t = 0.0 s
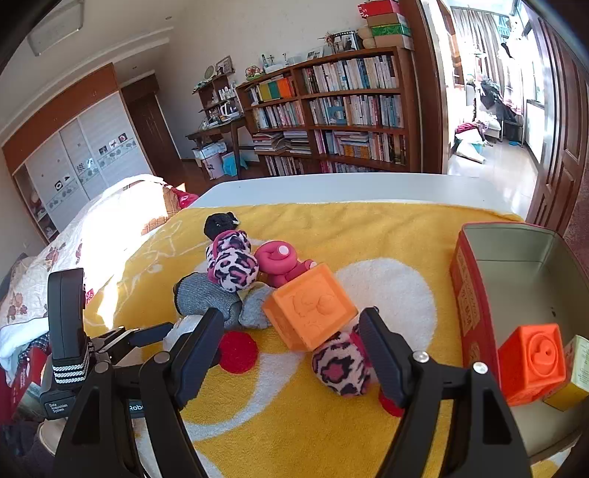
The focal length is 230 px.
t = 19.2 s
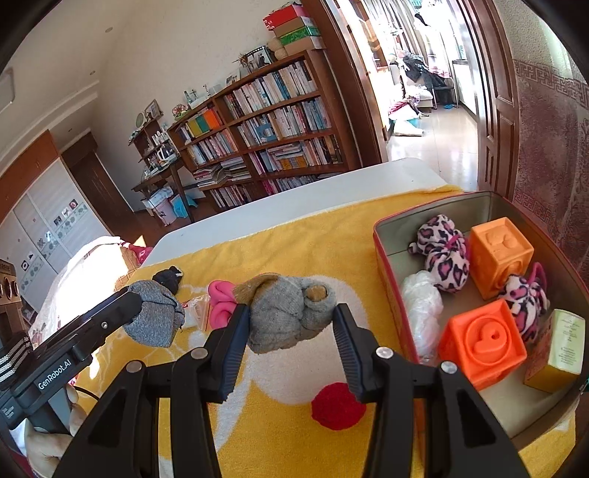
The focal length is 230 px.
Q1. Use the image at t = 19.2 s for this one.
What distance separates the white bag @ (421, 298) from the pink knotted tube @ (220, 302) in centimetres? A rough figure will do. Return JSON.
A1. {"estimate_cm": 24}

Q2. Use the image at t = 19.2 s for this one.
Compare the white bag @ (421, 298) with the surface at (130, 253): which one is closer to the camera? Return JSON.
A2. {"estimate": "white bag @ (421, 298)"}

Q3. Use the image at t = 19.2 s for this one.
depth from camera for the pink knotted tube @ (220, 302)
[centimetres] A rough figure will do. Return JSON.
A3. {"estimate_cm": 28}

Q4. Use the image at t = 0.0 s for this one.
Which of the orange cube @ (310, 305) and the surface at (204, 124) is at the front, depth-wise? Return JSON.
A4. {"estimate": "orange cube @ (310, 305)"}

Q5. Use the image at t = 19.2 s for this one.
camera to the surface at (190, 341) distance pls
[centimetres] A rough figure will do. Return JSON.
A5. {"estimate_cm": 27}

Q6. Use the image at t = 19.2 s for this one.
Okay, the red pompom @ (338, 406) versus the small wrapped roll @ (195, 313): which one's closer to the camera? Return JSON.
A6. {"estimate": "red pompom"}

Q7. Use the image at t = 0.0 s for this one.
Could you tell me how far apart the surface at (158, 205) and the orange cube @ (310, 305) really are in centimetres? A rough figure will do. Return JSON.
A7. {"estimate_cm": 135}

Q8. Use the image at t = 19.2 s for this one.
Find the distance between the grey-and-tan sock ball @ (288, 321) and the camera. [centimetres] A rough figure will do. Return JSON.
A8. {"estimate_cm": 11}

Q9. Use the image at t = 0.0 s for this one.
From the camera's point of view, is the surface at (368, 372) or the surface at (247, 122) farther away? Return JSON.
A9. {"estimate": "surface at (247, 122)"}

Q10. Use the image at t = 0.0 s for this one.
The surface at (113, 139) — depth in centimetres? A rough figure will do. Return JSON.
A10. {"estimate_cm": 249}

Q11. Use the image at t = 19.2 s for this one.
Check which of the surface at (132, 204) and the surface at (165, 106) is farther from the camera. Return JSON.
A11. {"estimate": "surface at (132, 204)"}

